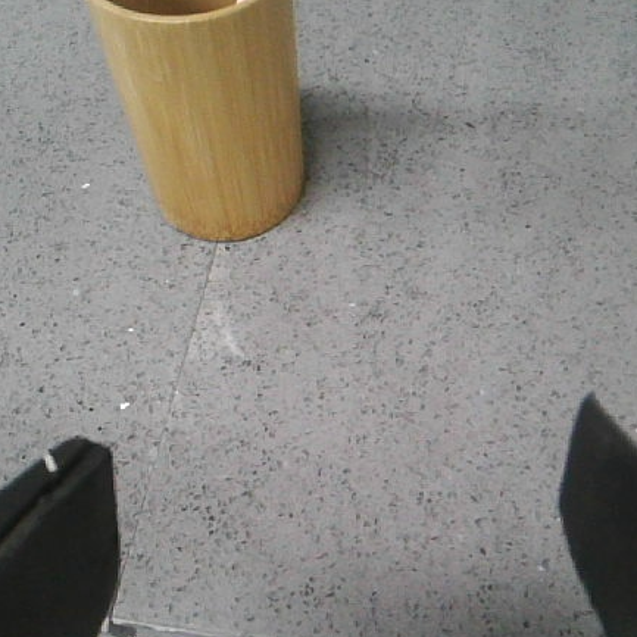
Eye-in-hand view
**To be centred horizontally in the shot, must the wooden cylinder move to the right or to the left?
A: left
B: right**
B

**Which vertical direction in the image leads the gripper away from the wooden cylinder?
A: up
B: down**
B

